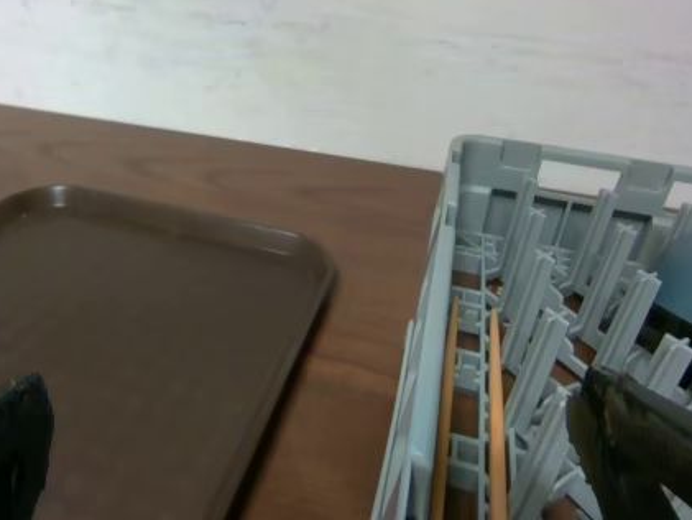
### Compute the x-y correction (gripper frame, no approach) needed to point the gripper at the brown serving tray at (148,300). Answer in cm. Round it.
11 cm to the left, 14 cm down

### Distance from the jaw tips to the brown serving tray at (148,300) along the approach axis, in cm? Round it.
25 cm

